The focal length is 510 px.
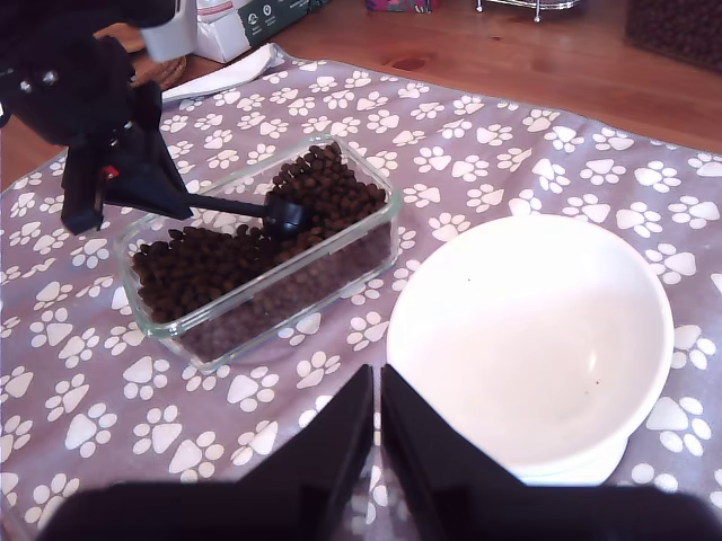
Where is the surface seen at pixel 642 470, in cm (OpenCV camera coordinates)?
(13.6, 9.8, 25.5)

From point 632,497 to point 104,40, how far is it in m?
0.322

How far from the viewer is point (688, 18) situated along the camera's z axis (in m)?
0.466

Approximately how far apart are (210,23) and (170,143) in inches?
7.58

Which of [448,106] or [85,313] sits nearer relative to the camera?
[85,313]

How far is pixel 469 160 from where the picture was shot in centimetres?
44.9

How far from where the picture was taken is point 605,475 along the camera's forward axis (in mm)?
255

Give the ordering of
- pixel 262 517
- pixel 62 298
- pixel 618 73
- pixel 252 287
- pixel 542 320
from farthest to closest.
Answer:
pixel 618 73, pixel 62 298, pixel 252 287, pixel 542 320, pixel 262 517

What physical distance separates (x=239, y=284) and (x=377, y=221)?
10.0 centimetres

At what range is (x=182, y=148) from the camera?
550 millimetres

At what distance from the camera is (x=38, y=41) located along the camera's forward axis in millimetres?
244

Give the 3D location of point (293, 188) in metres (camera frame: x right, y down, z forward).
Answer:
(-0.057, -0.065, 0.390)

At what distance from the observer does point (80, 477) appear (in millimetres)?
310

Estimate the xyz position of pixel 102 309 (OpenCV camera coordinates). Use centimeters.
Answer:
(-21.0, 2.8, 40.5)

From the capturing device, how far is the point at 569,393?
0.804 feet

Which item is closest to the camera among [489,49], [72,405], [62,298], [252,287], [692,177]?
[252,287]

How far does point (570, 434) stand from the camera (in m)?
0.222

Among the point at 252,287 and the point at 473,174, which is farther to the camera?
the point at 473,174

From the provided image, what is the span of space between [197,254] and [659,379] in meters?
0.289

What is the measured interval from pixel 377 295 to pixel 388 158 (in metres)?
0.162

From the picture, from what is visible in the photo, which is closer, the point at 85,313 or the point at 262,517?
the point at 262,517

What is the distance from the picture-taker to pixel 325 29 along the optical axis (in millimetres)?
693

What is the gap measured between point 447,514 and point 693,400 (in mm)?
268
